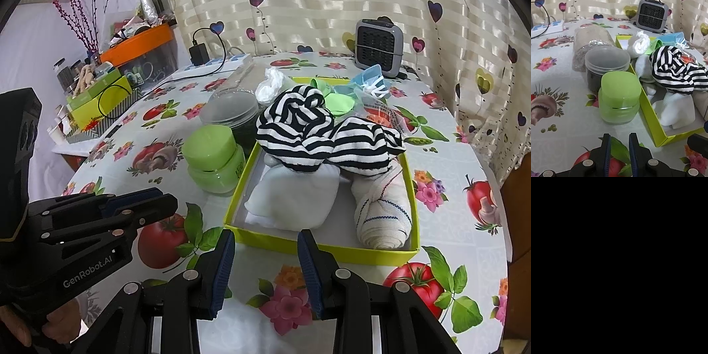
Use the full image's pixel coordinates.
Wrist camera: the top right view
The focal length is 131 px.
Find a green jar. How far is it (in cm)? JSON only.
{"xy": [618, 99], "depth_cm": 14.2}
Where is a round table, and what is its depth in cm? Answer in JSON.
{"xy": [538, 129], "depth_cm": 16.6}
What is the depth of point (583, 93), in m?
0.218
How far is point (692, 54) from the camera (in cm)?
38.2
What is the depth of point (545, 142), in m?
0.155
